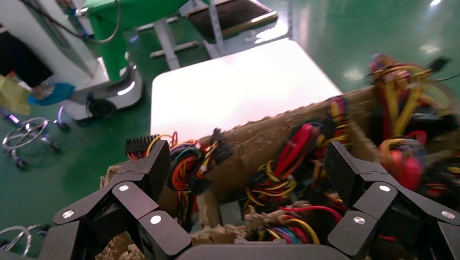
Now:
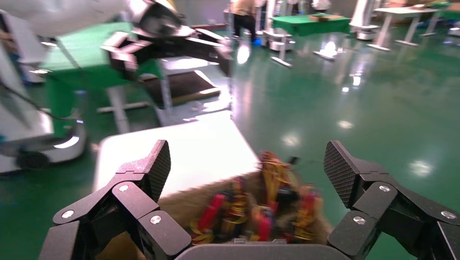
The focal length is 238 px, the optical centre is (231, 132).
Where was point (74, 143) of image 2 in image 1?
[131, 88]
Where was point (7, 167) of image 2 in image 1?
[82, 114]
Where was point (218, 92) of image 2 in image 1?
[275, 17]
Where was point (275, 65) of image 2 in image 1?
out of view
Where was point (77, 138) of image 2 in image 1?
[133, 83]
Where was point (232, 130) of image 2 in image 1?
[299, 54]
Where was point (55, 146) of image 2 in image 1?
[117, 93]
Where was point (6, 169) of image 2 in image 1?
[82, 116]
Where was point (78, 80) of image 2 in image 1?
[123, 17]
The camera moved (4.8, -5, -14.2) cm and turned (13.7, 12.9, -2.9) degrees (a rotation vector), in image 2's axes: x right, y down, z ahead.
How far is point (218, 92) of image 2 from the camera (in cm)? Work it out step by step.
In image 1: (275, 17)
Lens distortion: small
With the camera's turn undone = (275, 17) rotated by (-13.7, -12.9, 2.9) degrees = (223, 83)
Disparity in y = 83 - 92 = -9 px, too small to triangulate
Depth ≈ 186.9 cm
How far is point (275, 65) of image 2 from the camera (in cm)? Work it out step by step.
In image 1: out of view, so can't triangulate
Depth ≈ 357.0 cm
